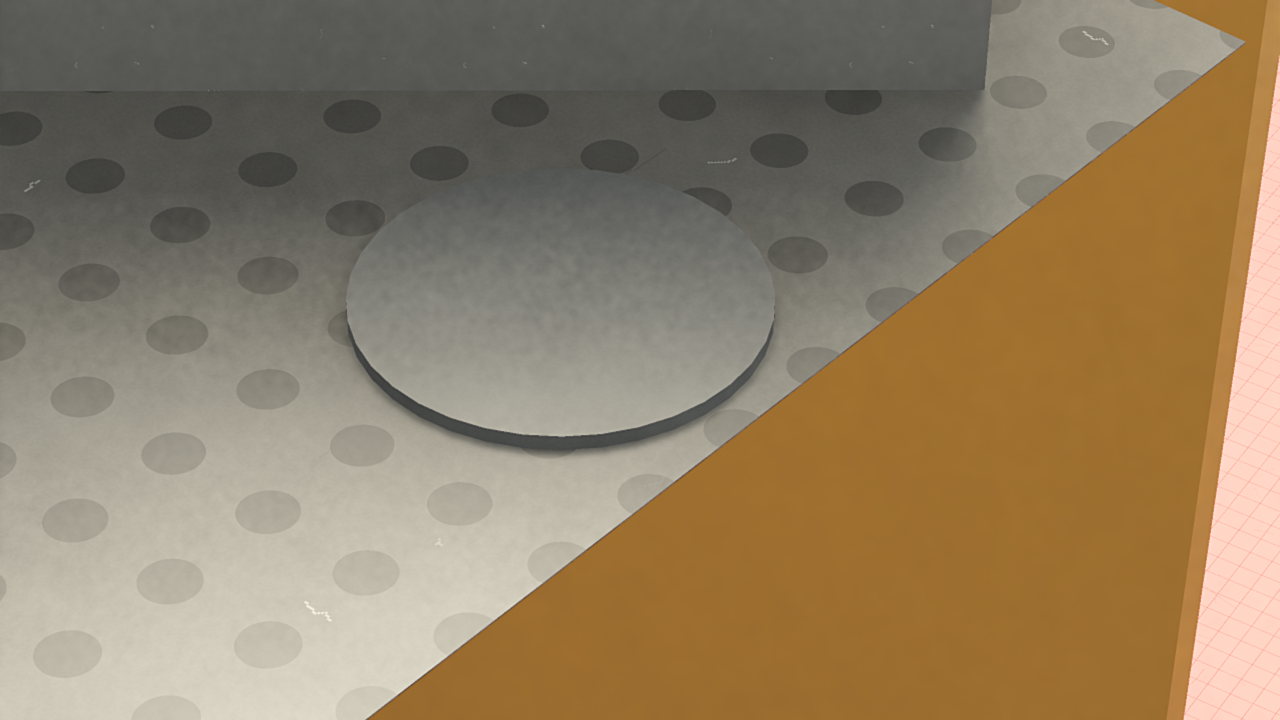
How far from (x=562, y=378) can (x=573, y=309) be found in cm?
2.5

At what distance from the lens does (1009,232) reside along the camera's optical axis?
1.486m

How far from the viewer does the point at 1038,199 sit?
0.919m

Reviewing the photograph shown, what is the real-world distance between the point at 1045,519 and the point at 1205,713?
580 mm

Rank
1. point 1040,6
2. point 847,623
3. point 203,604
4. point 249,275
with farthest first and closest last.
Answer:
point 847,623
point 1040,6
point 249,275
point 203,604

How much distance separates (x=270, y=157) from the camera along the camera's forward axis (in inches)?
36.56

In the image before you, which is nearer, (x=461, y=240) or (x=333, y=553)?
(x=333, y=553)

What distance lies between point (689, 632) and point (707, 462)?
10.7cm

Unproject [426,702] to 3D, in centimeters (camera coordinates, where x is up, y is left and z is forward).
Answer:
(-17.1, 10.7, 187.7)

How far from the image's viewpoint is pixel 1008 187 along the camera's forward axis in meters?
0.922

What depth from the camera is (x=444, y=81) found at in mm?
950

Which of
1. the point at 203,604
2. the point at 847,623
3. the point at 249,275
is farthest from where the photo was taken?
the point at 847,623

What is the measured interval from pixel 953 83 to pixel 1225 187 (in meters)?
0.481

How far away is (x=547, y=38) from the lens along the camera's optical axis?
0.942 m

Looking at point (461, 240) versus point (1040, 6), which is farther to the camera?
point (1040, 6)

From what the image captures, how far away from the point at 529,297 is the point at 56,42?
0.149m

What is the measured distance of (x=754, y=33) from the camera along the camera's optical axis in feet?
3.091

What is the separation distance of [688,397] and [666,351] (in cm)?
1.7

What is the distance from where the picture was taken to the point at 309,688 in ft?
2.576

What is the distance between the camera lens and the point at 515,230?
900 mm

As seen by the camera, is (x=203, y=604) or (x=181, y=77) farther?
(x=181, y=77)

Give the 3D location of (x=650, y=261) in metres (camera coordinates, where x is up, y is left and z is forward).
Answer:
(0.023, -0.002, 0.892)

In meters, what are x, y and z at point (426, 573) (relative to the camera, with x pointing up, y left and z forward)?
(-0.046, 0.046, 0.813)
